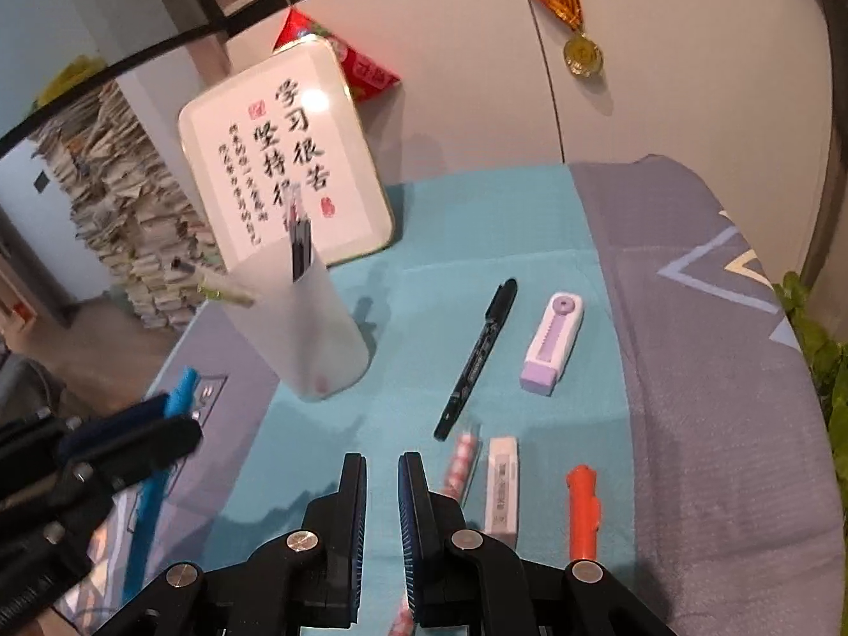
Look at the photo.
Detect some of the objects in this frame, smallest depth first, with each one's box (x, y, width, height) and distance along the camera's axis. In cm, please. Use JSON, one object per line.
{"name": "orange highlighter", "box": [566, 465, 35, 97], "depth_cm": 16.3}
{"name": "white eraser", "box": [485, 437, 34, 111], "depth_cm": 17.7}
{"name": "purple white eraser", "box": [520, 292, 64, 104], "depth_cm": 22.3}
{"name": "white pen holder", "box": [224, 238, 146, 162], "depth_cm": 23.7}
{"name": "black pen", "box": [434, 278, 84, 163], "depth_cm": 26.9}
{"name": "white sign board", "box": [179, 36, 214, 233], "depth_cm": 33.8}
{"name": "gold medal", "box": [563, 31, 41, 48], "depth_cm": 36.9}

